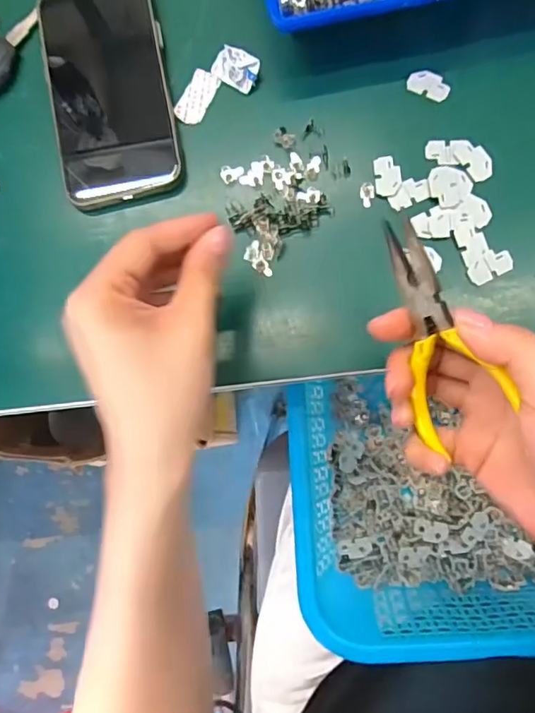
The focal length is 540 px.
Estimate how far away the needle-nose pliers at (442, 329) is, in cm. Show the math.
Edges: (403, 228), (520, 408)
Physical size across the view: about 9.8 cm
Size in the image = sqrt((520 - 403)^2 + (408 - 228)^2) = 215 px
Depth = focal length * physical size / size in the image = 540 * 9.8 / 215 = 24.6 cm
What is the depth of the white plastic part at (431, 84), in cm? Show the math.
Edges: (408, 76), (449, 94)
Physical size across the view: about 2.8 cm
Size in the image = sqrt((449 - 408)^2 + (94 - 76)^2) = 45 px
Depth = focal length * physical size / size in the image = 540 * 2.8 / 45 = 33.6 cm
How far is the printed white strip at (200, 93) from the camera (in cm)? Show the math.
Edges: (212, 73), (183, 123)
Physical size across the view: about 3.8 cm
Size in the image = sqrt((212 - 183)^2 + (123 - 73)^2) = 58 px
Depth = focal length * physical size / size in the image = 540 * 3.8 / 58 = 35.4 cm
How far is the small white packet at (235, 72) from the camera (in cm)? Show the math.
Edges: (216, 56), (257, 79)
Physical size across the view: about 3.1 cm
Size in the image = sqrt((257 - 216)^2 + (79 - 56)^2) = 47 px
Depth = focal length * physical size / size in the image = 540 * 3.1 / 47 = 35.6 cm
